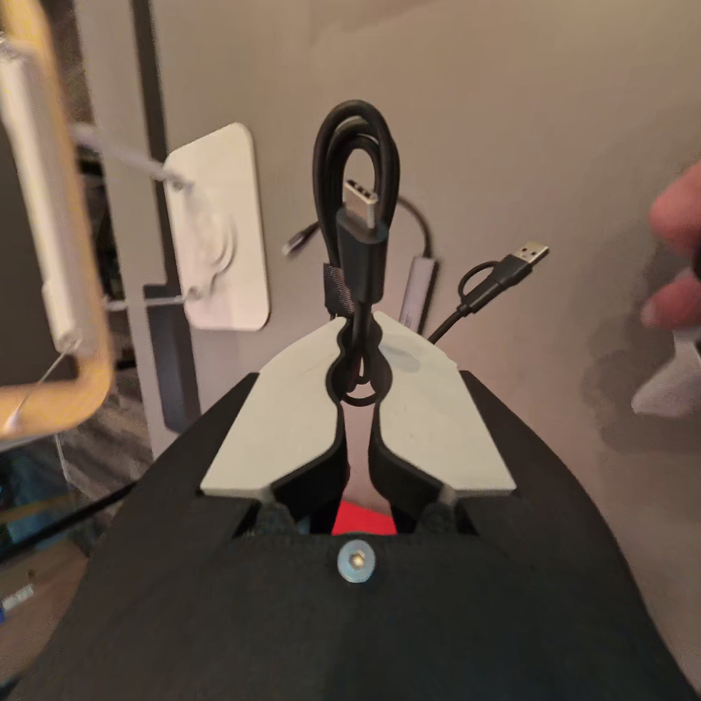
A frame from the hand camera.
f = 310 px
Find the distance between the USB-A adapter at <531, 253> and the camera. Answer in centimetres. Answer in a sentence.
From the viewpoint of this photo, the USB-A adapter at <531, 253> is 13.8 cm away.
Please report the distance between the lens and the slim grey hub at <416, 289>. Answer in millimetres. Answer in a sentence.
In camera coordinates, the slim grey hub at <416, 289> has a depth of 267 mm.
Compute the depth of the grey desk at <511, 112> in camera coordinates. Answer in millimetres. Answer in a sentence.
The distance between the lens and the grey desk at <511, 112> is 210 mm.
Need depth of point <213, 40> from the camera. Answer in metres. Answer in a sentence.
In camera coordinates, point <213, 40> has a depth of 0.336 m.
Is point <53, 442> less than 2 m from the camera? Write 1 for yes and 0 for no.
0
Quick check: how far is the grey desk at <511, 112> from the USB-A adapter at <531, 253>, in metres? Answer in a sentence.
The vector from the grey desk at <511, 112> to the USB-A adapter at <531, 253> has a length of 0.145 m.
